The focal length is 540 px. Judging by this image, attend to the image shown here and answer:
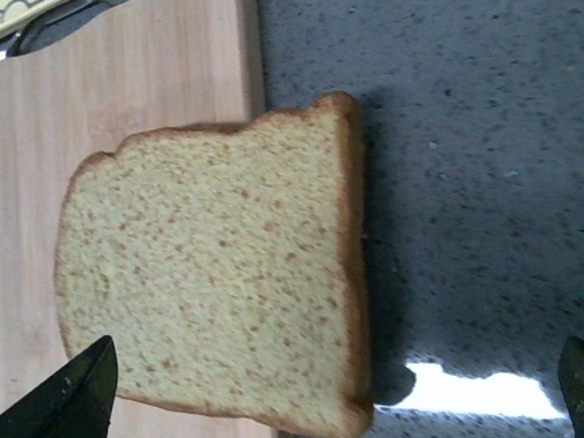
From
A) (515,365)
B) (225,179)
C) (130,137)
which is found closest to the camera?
(515,365)

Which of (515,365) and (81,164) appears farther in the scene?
(81,164)

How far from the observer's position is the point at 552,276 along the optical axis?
0.565ft

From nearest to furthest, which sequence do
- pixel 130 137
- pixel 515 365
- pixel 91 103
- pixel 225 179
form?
pixel 515 365
pixel 225 179
pixel 130 137
pixel 91 103

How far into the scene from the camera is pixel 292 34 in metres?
0.22

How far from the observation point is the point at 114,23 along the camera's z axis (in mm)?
254

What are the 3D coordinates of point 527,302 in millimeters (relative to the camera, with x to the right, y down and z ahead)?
(77, 27, 175)

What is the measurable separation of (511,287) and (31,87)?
0.826 ft

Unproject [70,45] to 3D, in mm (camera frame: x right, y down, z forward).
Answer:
(-111, -87, 268)

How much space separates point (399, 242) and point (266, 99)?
8.3 cm

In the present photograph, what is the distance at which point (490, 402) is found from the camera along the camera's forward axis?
179 mm

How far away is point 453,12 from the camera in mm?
193

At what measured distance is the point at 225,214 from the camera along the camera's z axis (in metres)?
0.20

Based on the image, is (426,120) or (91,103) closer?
(426,120)

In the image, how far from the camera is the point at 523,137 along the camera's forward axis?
7.04 inches

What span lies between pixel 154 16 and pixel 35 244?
13.0 cm

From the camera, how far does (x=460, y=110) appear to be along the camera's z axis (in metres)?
0.19

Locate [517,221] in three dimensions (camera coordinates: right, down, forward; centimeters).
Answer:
(7.4, 0.1, 17.8)

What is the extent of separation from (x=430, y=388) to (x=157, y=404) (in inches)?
4.07

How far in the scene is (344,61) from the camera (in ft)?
0.70

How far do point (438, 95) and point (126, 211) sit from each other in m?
0.13

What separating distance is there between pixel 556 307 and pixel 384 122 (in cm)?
8.7

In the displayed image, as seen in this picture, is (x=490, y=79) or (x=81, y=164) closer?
(x=490, y=79)
